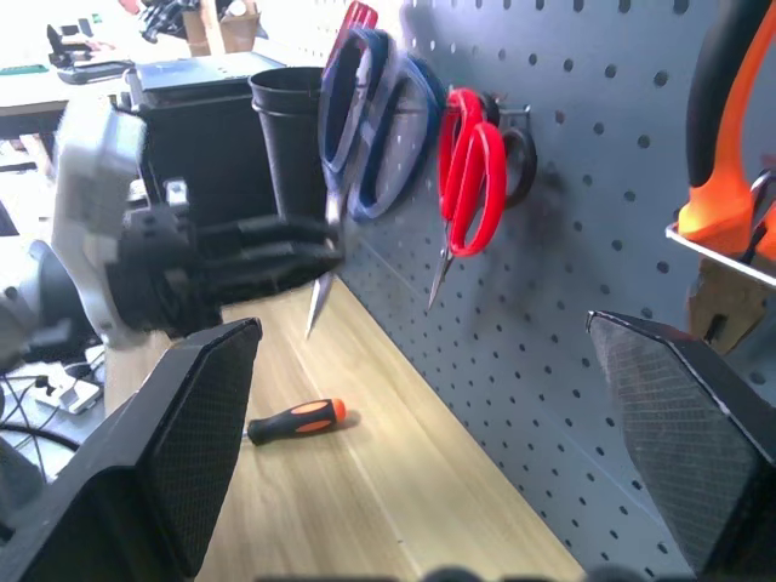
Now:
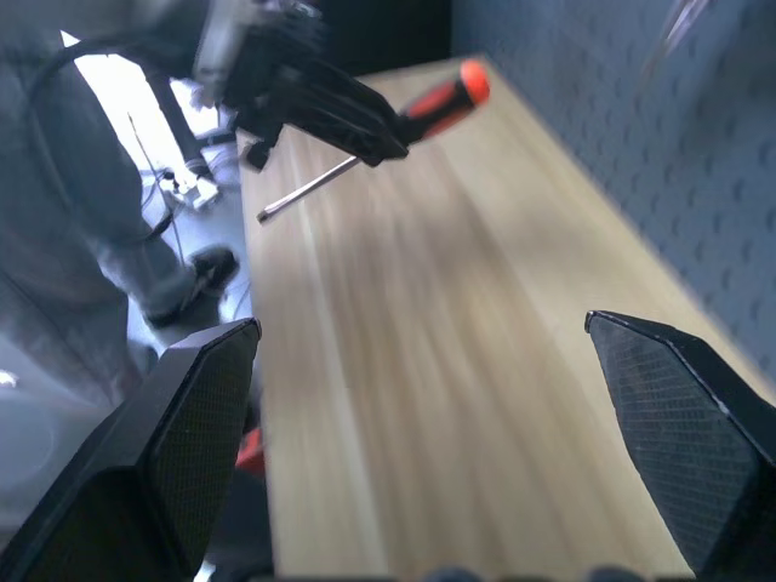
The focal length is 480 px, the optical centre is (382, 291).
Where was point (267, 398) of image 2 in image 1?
out of view
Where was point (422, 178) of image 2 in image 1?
[279, 396]
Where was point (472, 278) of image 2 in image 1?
[325, 494]
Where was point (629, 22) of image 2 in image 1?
[420, 268]
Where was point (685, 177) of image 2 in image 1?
[482, 385]
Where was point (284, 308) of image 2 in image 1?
hidden
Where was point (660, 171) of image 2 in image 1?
[465, 378]
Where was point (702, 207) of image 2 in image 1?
[498, 409]
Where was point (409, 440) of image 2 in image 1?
out of view
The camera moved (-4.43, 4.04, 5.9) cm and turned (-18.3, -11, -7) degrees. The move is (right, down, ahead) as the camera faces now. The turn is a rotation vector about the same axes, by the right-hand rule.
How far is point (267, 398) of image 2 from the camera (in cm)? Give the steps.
In image 1: out of view, so can't triangulate
Depth by eye ≈ 29.5 cm
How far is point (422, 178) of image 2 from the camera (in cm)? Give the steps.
In image 1: (279, 396)
Lens distortion: small
Without the rotation = (279, 396) rotated by (18.3, 11, 7) degrees = (372, 233)
Shift in y = 233 - 178 = 55 px
Pixels from centre = 233 - 291 = -58 px
Depth = (focal length * move down - pixels from centre * move ahead) / shift = (480 * 4.04 - (-58) * 5.9) / 55 = (1939.2 - (-342.2)) / 55 = 2281.4 / 55 = 41.5 cm
